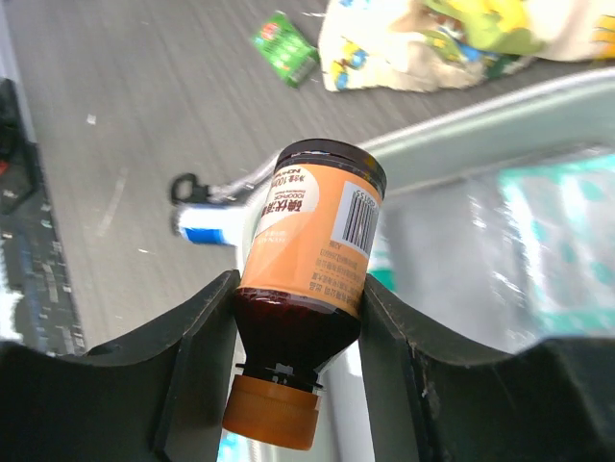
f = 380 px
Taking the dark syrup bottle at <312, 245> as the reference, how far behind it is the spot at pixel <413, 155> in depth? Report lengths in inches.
3.1in.

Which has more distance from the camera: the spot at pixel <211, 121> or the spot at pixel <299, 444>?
The spot at pixel <211, 121>.

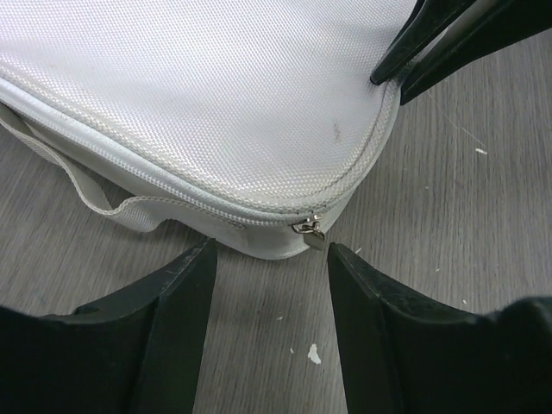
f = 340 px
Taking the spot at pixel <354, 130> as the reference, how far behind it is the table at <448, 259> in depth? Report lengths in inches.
3.0in.

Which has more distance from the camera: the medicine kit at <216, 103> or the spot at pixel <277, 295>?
The spot at pixel <277, 295>.

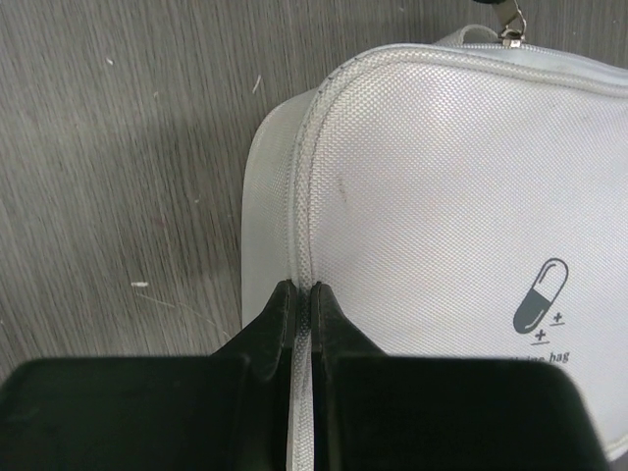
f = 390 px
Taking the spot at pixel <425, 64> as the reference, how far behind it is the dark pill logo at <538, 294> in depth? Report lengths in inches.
2.1in.

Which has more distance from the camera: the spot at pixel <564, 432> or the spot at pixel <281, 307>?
The spot at pixel <281, 307>.

